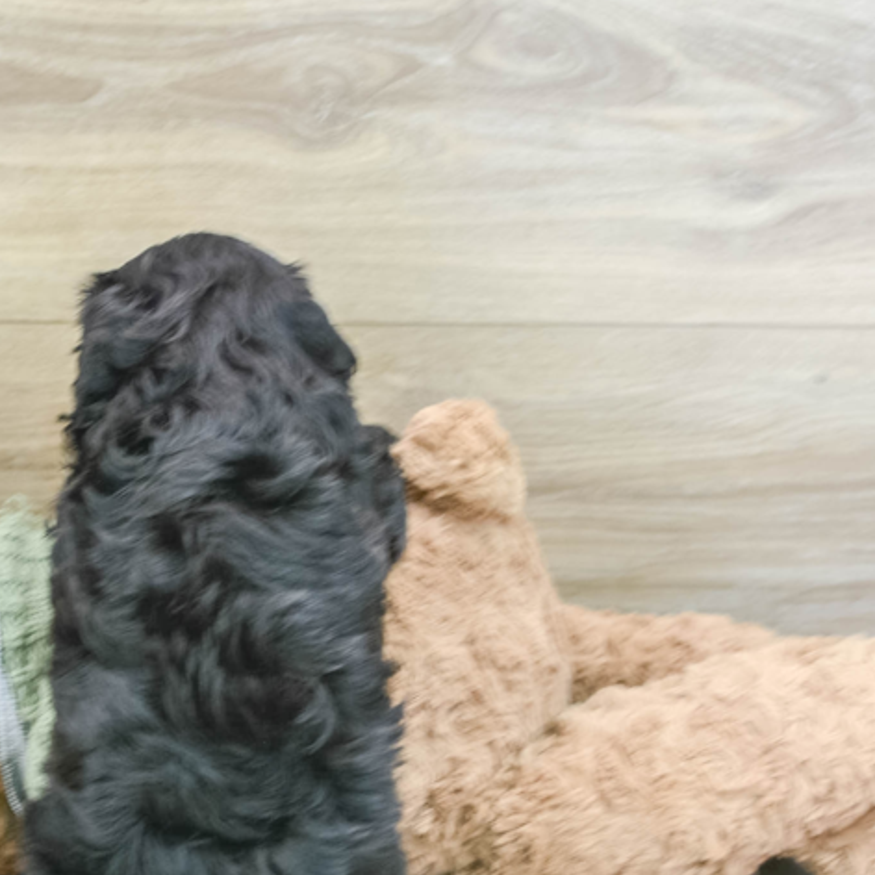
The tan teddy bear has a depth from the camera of 652 mm.
